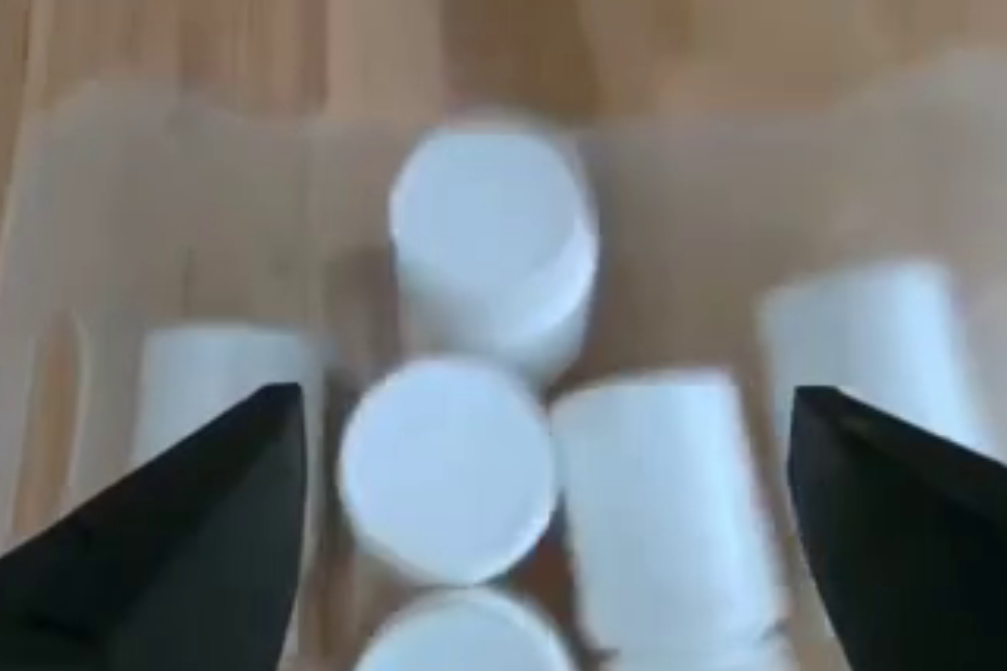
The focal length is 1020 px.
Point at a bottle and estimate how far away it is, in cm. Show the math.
Location: (682, 597)
Opposite edges: (574, 582), (772, 549)
Size in the image = sqrt((772 - 574)^2 + (582 - 549)^2) = 201 px
True size: about 3.9 cm
Depth = focal length * true size / size in the image = 1020 * 3.9 / 201 = 19.8 cm
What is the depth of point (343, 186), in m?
0.266
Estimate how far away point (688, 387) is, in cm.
20.2
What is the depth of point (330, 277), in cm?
25.8
